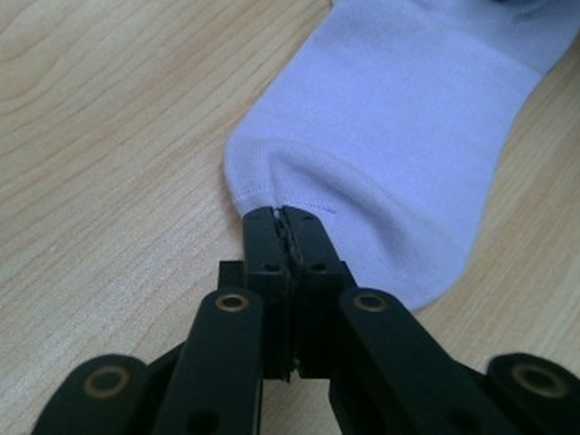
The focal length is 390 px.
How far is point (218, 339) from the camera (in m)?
0.06
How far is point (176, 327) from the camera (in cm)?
10.6
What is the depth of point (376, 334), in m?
0.06
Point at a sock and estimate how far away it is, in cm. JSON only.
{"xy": [367, 140], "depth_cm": 12.0}
